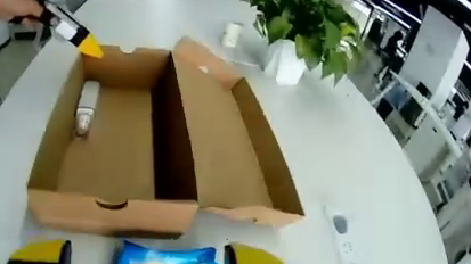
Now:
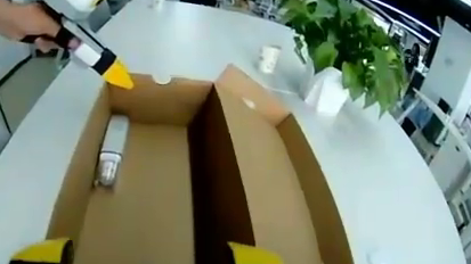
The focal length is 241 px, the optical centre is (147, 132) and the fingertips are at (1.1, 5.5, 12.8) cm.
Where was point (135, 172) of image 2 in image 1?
[105, 125]
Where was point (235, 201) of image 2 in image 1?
[185, 149]
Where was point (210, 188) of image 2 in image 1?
[167, 136]
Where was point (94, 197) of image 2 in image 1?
[71, 144]
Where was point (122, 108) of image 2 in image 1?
[94, 74]
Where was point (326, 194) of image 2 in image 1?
[273, 144]
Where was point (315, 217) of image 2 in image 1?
[262, 163]
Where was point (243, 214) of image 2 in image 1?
[189, 158]
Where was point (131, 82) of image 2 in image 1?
[101, 52]
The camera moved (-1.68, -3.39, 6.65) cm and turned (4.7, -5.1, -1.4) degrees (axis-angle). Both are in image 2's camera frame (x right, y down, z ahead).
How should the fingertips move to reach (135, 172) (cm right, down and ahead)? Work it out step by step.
In image 1: (105, 125)
Lens distortion: small
Without the rotation = (105, 125) rotated by (-4.7, 5.1, 1.4) degrees = (127, 144)
Disparity in y = 144 − 172 = -28 px
Pixels from centre = 144 − 132 = 12 px
Depth = (focal length × move down − pixels from centre × move ahead) / disparity = (241 × (-3.39) − 12 × 6.65) / (-28) = (-816.99 − 79.8) / (-28) = -896.79 / (-28) = 32.0 cm
Right of the camera = (x − centre x) × depth / focal length = (135 − 147) × 32.0 / 241 = -1.6 cm
Down from the camera = (y − centre y) × depth / focal length = (172 − 132) × 32.0 / 241 = 5.3 cm
From the fingertips = (right, down, depth) − fingertips = (-1.6, 5.3, 32.0) − (1.1, 5.5, 12.8) = (-2.7, -0.2, 19.2) cm
If I closed now, would that point be between the fingertips? no
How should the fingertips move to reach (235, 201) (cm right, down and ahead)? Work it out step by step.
In image 1: (185, 149)
Lens distortion: too large to triangulate
Depth ≈ 20.5 cm
Right of the camera ≈ 8.1 cm
Down from the camera ≈ 6.4 cm
From the fingertips = (right, down, depth) − fingertips = (8.1, 6.4, 20.5) − (1.1, 5.5, 12.8) = (7.0, 0.9, 7.7) cm
If I closed now, would that point be between the fingertips? no
